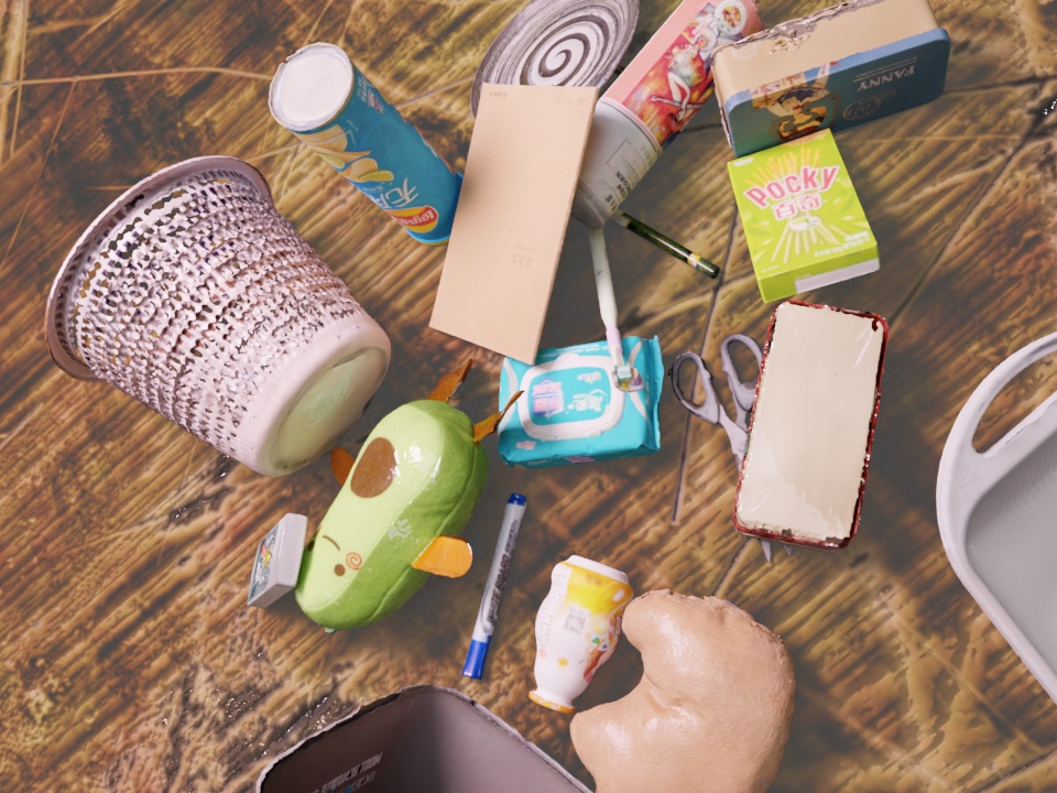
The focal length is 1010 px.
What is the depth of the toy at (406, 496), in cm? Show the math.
Opposite edges: (454, 369), (381, 619)
Real span across the view ≈ 20.1 cm
Span in pixels = sqrt((454 - 381)^2 + (619 - 369)^2) = 260 px
Distance from the camera = focal length * real span / span in pixels = 1010 * 20.1 / 260 = 78.1 cm
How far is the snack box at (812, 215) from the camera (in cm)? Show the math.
Opposite edges: (778, 145), (824, 286)
Real span across the view ≈ 11.1 cm
Span in pixels = sqrt((824 - 778)^2 + (286 - 145)^2) = 148 px
Distance from the camera = focal length * real span / span in pixels = 1010 * 11.1 / 148 = 75.8 cm
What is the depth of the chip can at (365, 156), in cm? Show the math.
Opposite edges: (278, 67), (454, 216)
Real span across the view ≈ 18.5 cm
Span in pixels = sqrt((454 - 278)^2 + (216 - 67)^2) = 231 px
Distance from the camera = focal length * real span / span in pixels = 1010 * 18.5 / 231 = 80.9 cm
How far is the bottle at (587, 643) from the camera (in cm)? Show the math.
Opposite edges: (599, 562), (548, 708)
Real span across the view ≈ 11.3 cm
Span in pixels = sqrt((599 - 548)^2 + (708 - 562)^2) = 155 px
Distance from the camera = focal length * real span / span in pixels = 1010 * 11.3 / 155 = 73.6 cm
